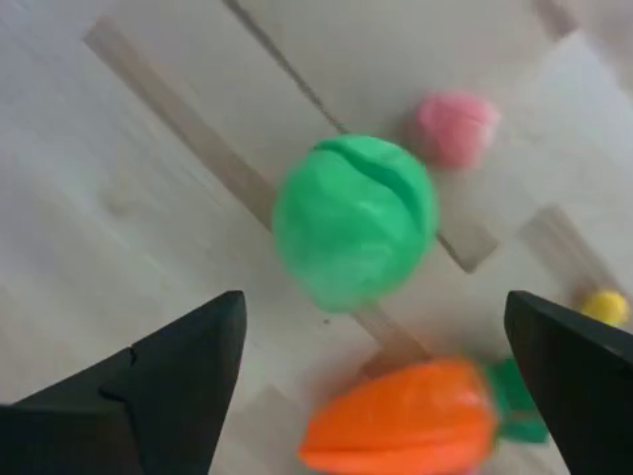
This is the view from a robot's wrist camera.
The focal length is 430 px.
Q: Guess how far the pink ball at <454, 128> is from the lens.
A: 13.1 cm
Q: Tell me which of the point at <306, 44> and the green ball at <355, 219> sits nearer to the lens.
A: the green ball at <355, 219>
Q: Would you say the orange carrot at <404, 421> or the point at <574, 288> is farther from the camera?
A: the point at <574, 288>
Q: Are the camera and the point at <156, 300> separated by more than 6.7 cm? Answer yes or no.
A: yes
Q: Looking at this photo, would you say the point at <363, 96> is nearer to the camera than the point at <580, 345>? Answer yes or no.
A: no
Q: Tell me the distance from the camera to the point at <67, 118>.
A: 15.0 cm
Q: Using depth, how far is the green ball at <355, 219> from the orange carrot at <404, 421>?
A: 7.3 cm
